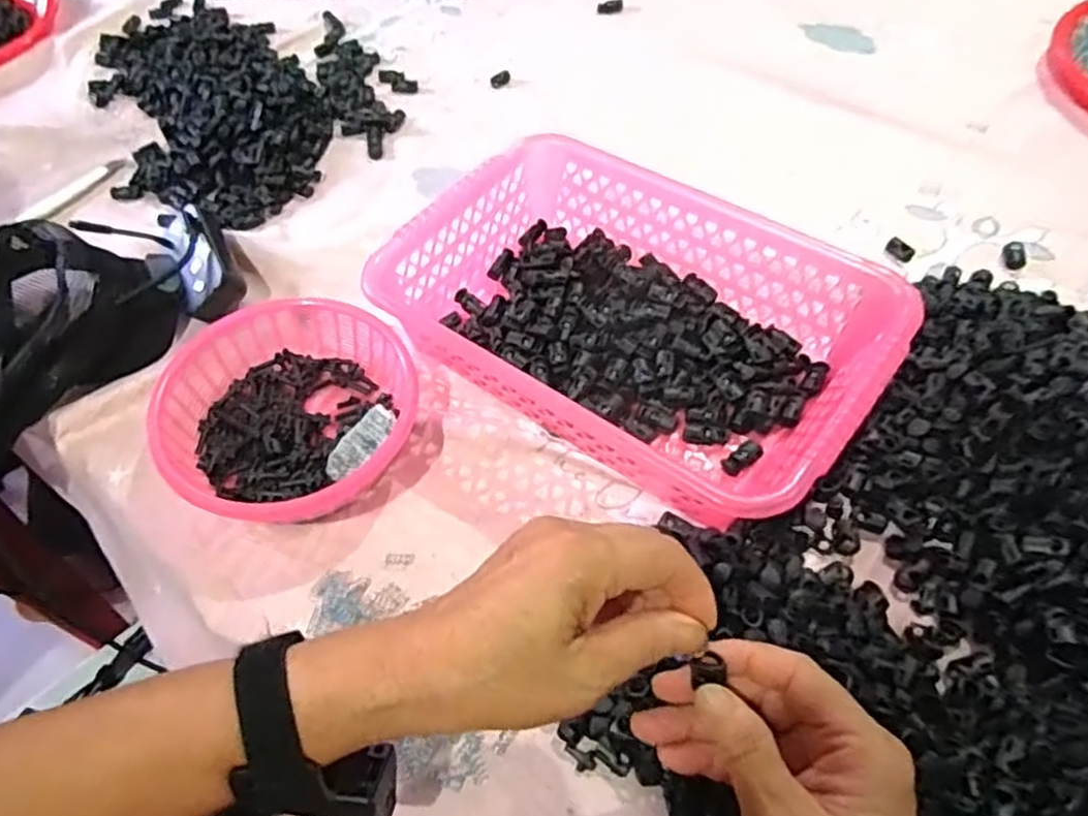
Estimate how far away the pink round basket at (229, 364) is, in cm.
50.1
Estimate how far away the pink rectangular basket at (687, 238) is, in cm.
51.5
